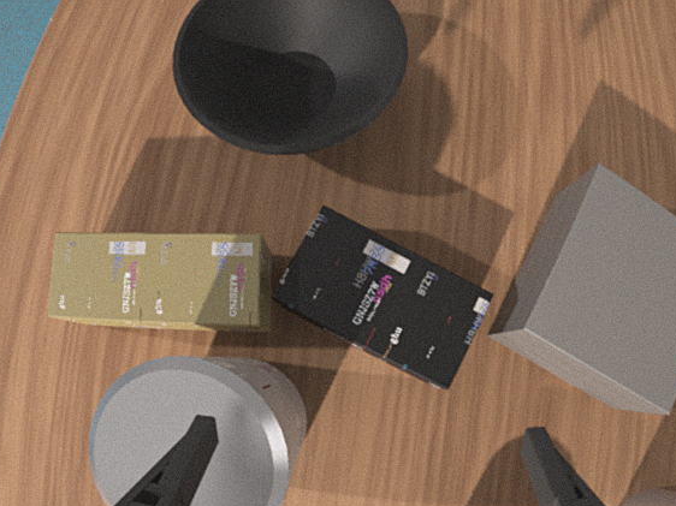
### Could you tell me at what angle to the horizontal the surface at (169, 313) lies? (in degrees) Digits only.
0

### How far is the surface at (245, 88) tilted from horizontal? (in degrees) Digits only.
38

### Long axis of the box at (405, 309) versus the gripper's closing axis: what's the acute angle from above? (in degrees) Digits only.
25

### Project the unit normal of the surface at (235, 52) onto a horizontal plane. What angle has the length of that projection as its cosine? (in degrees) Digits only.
45

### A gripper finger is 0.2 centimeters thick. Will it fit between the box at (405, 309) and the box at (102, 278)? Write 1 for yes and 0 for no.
1

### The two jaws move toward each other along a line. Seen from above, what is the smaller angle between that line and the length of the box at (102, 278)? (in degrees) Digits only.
3

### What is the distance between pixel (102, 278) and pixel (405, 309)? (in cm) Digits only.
14.5

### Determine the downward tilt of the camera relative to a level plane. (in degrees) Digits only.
78

